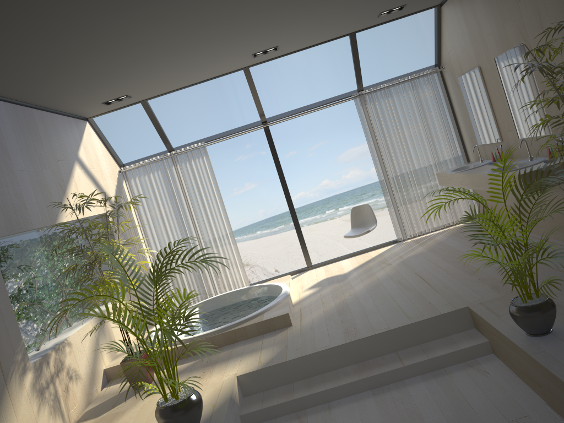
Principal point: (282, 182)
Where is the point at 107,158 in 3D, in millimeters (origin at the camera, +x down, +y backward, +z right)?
(-309, -6314, -2265)

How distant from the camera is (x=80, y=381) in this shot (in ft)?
13.6

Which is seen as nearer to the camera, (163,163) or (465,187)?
(465,187)

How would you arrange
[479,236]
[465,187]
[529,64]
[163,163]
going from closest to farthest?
[529,64] → [479,236] → [465,187] → [163,163]

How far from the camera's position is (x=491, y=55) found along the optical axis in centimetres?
503

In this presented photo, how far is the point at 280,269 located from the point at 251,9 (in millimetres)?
13591

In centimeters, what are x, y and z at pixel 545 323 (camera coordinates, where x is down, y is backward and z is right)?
(81, -281, 152)

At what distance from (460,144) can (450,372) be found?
151 inches

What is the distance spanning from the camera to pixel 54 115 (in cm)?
521

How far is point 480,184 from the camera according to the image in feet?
16.3

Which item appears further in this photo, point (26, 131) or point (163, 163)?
point (163, 163)

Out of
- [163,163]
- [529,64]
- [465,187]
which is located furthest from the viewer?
[163,163]

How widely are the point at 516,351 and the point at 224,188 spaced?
14210 mm

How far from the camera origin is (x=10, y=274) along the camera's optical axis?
3742mm

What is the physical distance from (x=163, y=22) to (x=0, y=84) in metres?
1.46

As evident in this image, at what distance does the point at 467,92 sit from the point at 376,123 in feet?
3.94

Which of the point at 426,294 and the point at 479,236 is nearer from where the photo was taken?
the point at 479,236

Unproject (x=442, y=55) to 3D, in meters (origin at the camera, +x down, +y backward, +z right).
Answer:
(-1.66, -6.39, 2.10)

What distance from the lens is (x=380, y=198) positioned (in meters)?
16.7

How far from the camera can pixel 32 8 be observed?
2.90 metres

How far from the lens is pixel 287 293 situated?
17.1 feet

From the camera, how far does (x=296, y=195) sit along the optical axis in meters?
17.0

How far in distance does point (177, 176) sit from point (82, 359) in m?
2.88
